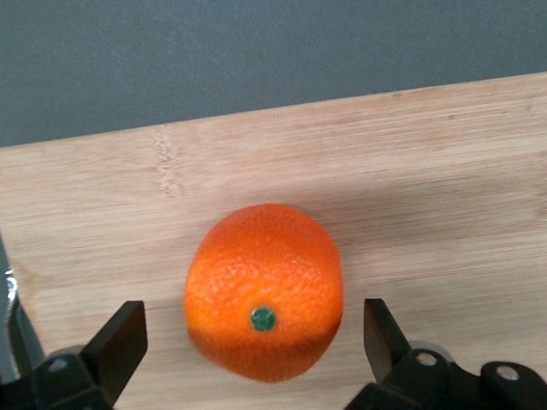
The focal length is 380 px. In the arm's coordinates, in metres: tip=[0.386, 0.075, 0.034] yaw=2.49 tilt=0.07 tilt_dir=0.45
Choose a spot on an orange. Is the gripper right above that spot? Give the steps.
Orange: pixel (262, 304)
Going straight down, the gripper lands at: (256, 323)
Gap right in the image ≈ 0.005 m
Gap up in the image ≈ 0.024 m
Image right, in the arm's axes = (cos(yaw), sin(yaw)) = (cos(2.49), sin(2.49)) = (-0.795, 0.606)
Image up, in the arm's axes = (-sin(yaw), cos(yaw)) = (-0.606, -0.795)
Move = gap right * image right + gap up * image up = 0.005 * (-0.795, 0.606) + 0.024 * (-0.606, -0.795) = (-0.019, -0.016) m
Target = tip + move = (0.386, 0.075) + (-0.019, -0.016) = (0.367, 0.059) m
Length of the move = sqrt((-0.019)^2 + (-0.016)^2) = 0.025 m
Lined up (within 0.02 m)? 0.025 >= 0.02, so no
